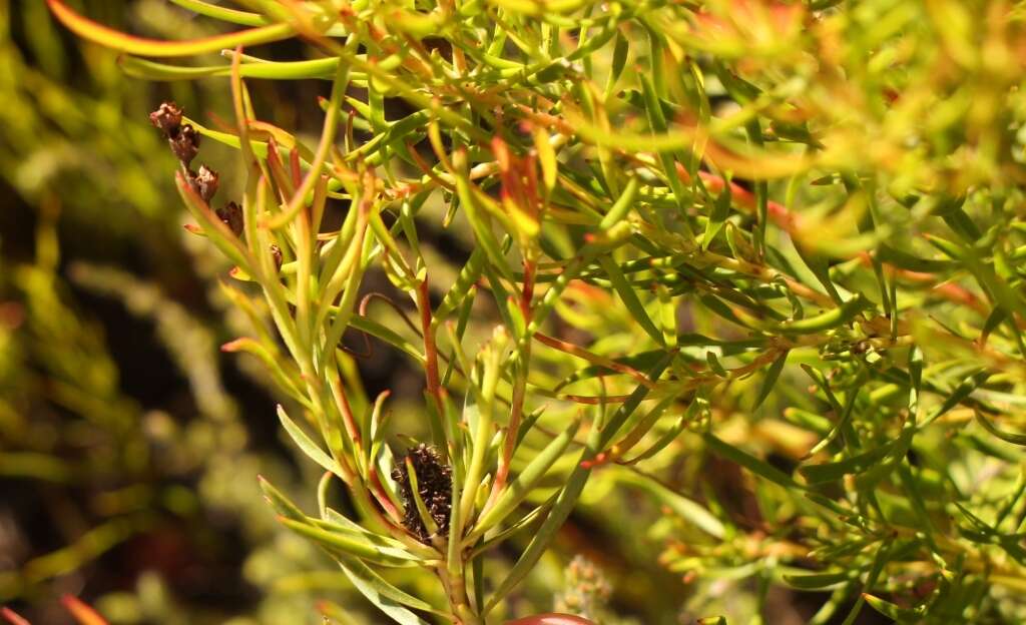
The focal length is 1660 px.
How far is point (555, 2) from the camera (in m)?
0.21
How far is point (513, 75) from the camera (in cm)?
24.8
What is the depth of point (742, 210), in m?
0.30
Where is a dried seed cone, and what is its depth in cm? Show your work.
Position in the image: (426, 489)
Opposite edges: (422, 444), (429, 538)
Span in pixels = sqrt((429 - 422)^2 + (538 - 444)^2) = 94 px
Real span ≈ 1.5 cm
Distance = focal length * real span / span in pixels = 1660 * 1.5 / 94 = 26.5 cm
